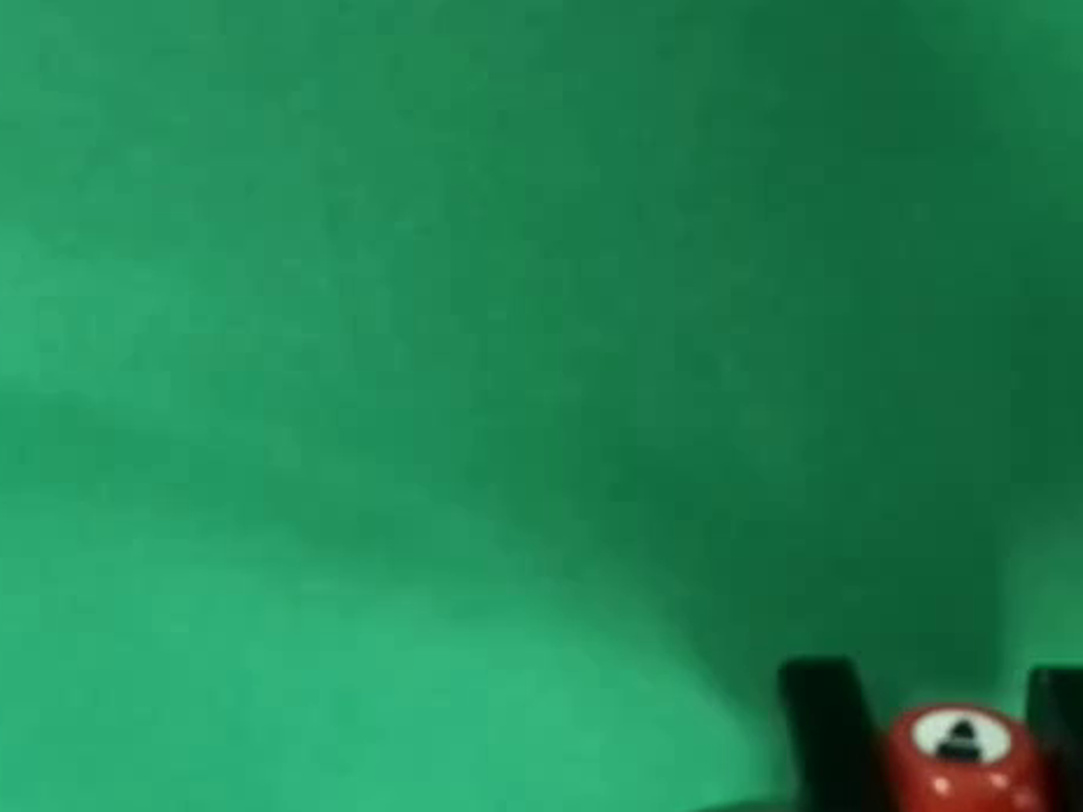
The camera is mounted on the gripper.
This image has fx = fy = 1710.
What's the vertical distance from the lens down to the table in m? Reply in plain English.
It's 0.166 m up.
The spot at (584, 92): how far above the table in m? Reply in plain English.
It's 0.000 m up.
